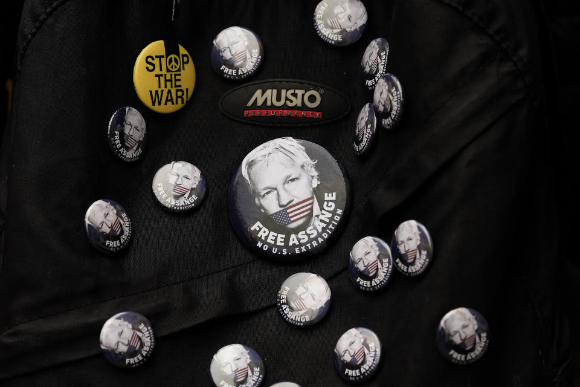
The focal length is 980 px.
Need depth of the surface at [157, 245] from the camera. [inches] That's 18.0 inches.
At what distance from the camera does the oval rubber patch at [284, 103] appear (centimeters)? Somewhere near 46.8 centimeters.
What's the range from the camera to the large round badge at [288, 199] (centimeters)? The depth is 45.5 centimeters.
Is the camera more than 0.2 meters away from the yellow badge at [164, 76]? Yes.
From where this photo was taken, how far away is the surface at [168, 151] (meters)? Looks like 0.472 meters.
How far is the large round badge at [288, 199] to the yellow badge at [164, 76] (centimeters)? It comes to 8.4 centimeters.
